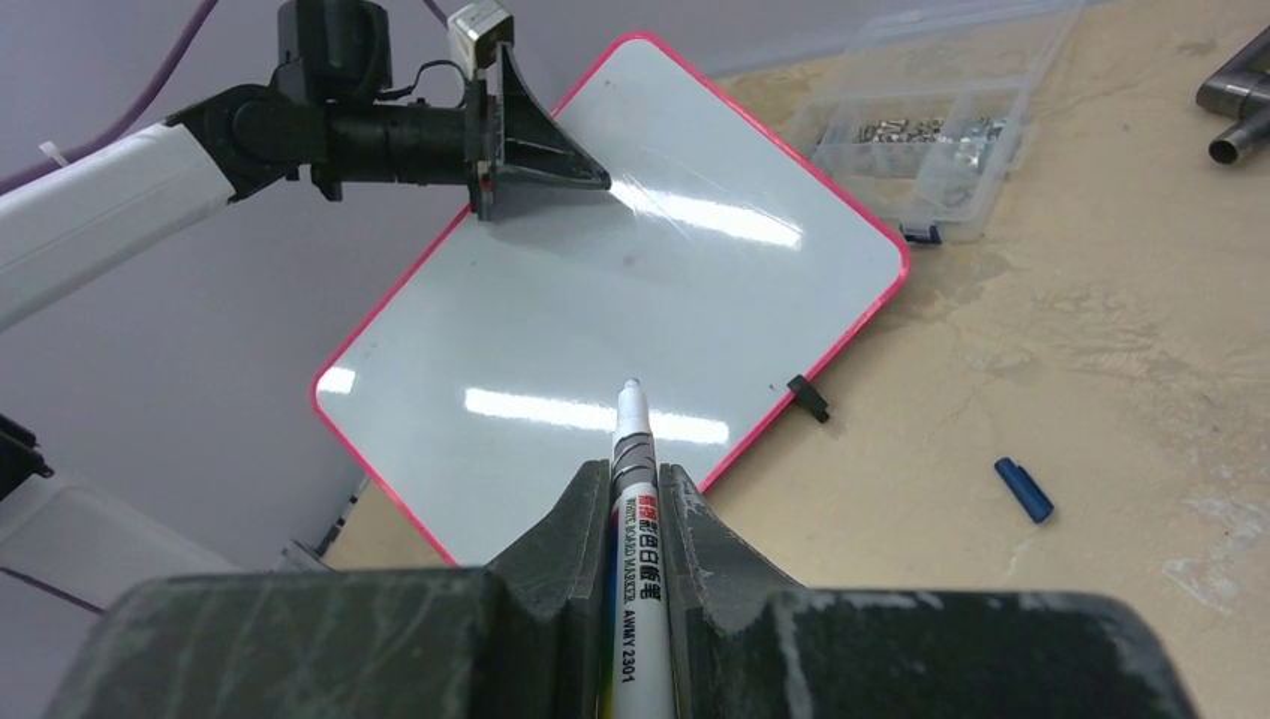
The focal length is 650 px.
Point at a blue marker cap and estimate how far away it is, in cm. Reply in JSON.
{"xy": [1038, 508], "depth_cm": 37.1}
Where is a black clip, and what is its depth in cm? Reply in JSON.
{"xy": [809, 400], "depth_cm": 47.1}
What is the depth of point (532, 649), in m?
0.037
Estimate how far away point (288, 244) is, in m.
0.741
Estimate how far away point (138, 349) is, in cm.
65.0
